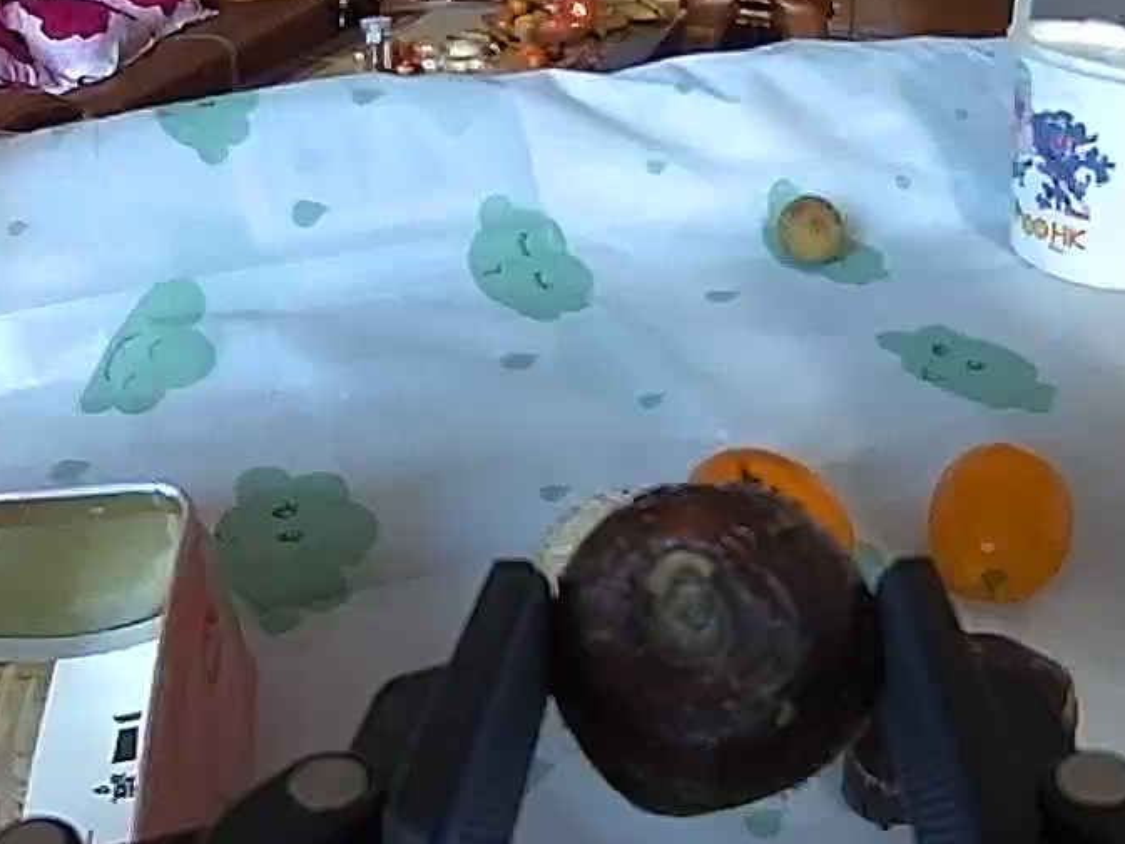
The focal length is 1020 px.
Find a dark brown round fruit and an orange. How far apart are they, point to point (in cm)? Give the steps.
Dark brown round fruit: at (717, 637), depth ≈ 10.9 cm
Orange: at (1005, 510), depth ≈ 22.9 cm
Offset across the image ≈ 6.8 cm
Depth offset = 22.9 − 10.9 = 12.0 cm
Total distance = √(offset across the image² + depth offset²) = √(6.8² + 12.0²) = 13.8 cm
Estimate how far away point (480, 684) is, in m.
0.092
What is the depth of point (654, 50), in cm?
218.9
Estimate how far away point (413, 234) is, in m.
0.382
